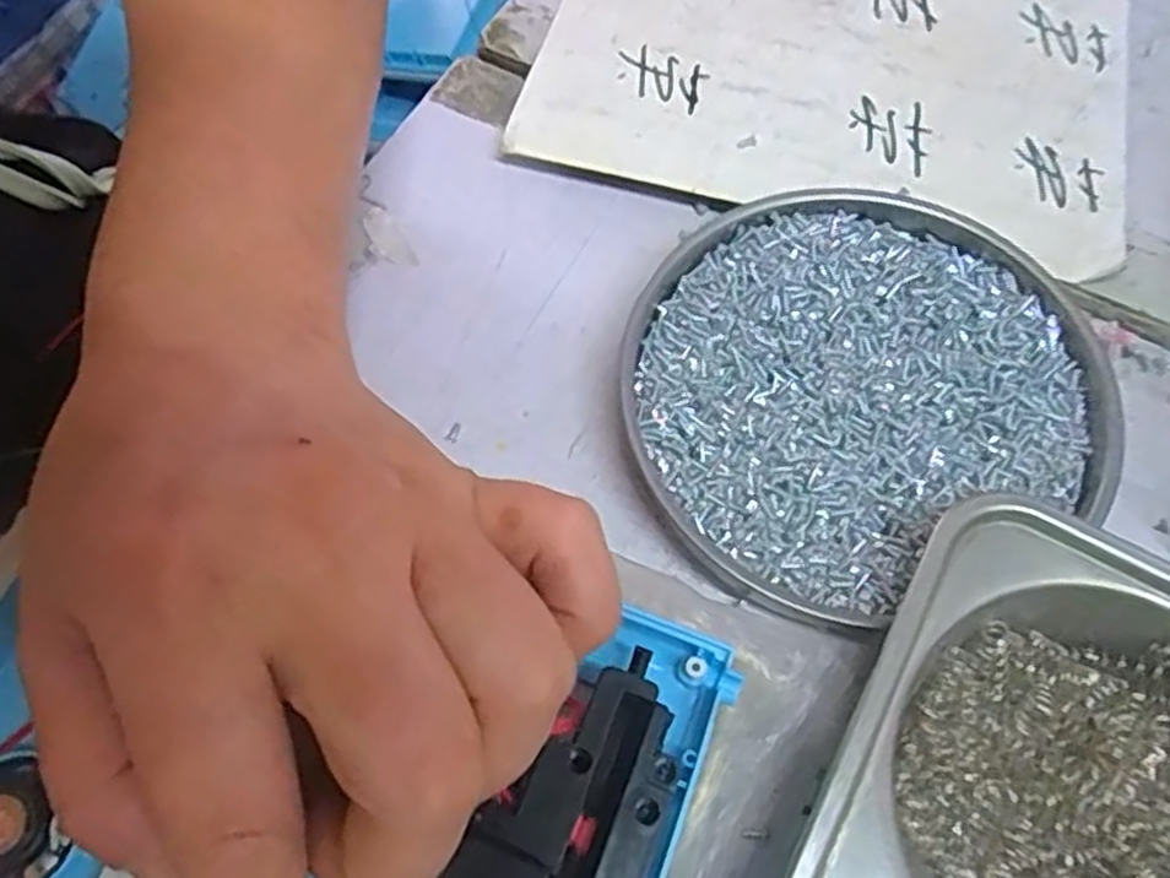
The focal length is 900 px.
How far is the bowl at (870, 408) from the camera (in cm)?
26.5
